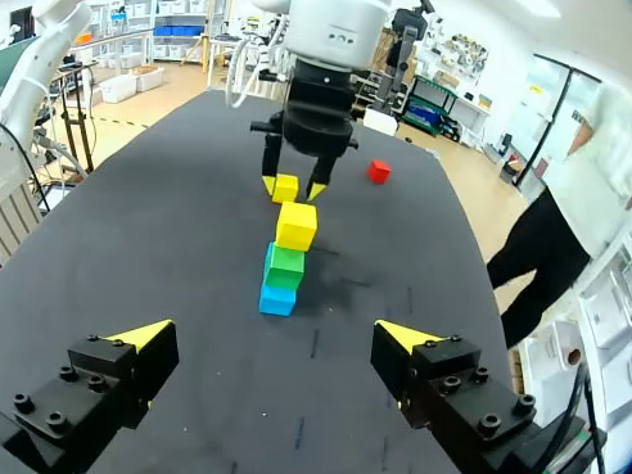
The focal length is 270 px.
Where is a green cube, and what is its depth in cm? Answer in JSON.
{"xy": [283, 263], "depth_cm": 23.3}
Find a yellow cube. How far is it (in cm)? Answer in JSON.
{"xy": [297, 219], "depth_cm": 23.1}
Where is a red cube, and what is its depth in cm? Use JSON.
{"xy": [377, 171], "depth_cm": 46.7}
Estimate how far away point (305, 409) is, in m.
0.20
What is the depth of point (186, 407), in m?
0.18
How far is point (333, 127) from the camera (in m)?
0.25
